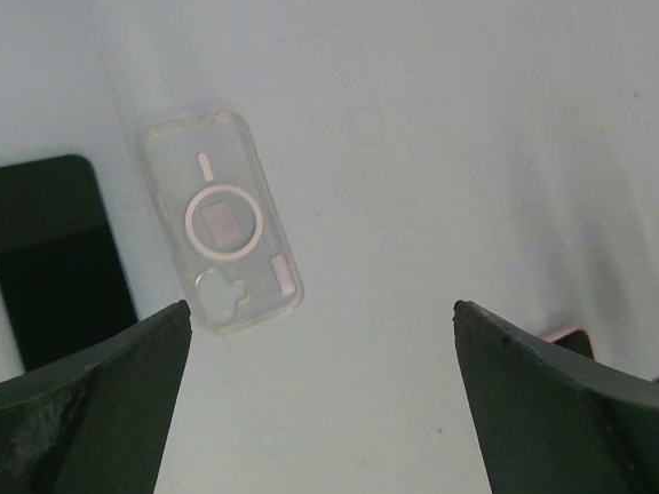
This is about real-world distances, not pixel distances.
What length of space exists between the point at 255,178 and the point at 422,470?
26.6 centimetres

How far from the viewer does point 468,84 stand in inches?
15.81

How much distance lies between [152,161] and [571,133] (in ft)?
1.272

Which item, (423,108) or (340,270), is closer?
(340,270)

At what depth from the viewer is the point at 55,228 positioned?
0.276 m

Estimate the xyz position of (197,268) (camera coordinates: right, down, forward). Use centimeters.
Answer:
(-9.2, 1.5, 30.9)

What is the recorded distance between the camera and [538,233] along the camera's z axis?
1.364ft

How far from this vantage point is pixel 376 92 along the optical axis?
1.210 feet

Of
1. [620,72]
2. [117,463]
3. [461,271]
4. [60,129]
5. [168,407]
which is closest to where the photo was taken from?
[117,463]

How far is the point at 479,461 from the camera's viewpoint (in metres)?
0.375

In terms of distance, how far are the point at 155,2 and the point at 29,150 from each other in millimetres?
134

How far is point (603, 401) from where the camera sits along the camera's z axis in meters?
0.072

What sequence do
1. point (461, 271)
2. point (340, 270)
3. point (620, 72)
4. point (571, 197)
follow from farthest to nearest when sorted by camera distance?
point (620, 72), point (571, 197), point (461, 271), point (340, 270)

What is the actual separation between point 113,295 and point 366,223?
189 mm

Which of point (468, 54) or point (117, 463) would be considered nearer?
point (117, 463)

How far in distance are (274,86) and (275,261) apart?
0.434 feet

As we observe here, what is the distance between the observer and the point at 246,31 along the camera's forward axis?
33.5cm

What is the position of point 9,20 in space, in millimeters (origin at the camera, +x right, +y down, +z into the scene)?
(-202, -143, 282)

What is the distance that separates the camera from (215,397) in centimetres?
30.6

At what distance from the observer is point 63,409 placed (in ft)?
0.254

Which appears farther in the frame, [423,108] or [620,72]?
[620,72]

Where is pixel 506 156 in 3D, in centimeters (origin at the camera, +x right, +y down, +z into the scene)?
(16.2, -8.3, 41.0)

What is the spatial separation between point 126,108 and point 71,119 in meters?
0.035
